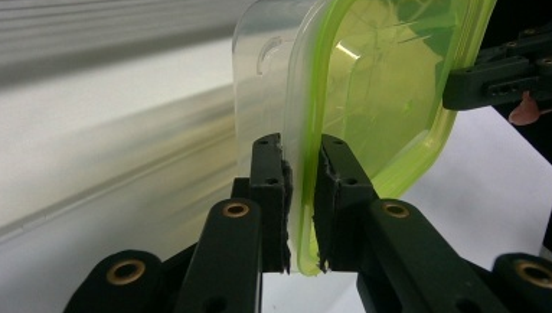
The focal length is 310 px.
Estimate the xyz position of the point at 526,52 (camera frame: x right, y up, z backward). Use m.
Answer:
(0.144, 0.060, -0.181)

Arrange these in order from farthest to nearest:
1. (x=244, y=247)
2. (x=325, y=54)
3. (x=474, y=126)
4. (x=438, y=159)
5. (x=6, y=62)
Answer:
(x=474, y=126)
(x=438, y=159)
(x=6, y=62)
(x=325, y=54)
(x=244, y=247)

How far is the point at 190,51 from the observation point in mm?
245

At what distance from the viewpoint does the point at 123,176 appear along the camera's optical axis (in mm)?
175

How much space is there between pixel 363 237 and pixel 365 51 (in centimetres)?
9.8

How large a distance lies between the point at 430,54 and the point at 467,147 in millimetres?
243

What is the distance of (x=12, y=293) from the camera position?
0.138 m

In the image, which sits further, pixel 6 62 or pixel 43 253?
pixel 6 62

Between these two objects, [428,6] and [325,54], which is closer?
[325,54]

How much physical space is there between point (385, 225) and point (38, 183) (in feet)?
0.543

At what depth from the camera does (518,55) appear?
0.590ft

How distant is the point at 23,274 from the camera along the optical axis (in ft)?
0.470

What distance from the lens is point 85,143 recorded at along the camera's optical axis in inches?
6.80

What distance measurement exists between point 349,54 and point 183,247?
0.136 metres

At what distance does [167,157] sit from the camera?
0.194 m

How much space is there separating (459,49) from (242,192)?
0.162m

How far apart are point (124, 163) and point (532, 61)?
23.8 centimetres

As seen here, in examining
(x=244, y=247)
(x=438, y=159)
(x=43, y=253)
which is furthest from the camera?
(x=438, y=159)

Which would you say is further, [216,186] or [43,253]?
[216,186]

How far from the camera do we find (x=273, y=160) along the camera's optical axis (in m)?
0.092

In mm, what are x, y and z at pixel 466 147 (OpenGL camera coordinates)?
(221, 10, -367)

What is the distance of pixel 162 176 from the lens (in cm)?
19.7

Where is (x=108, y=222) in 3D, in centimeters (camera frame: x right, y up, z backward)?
(-9.2, -3.7, -17.0)
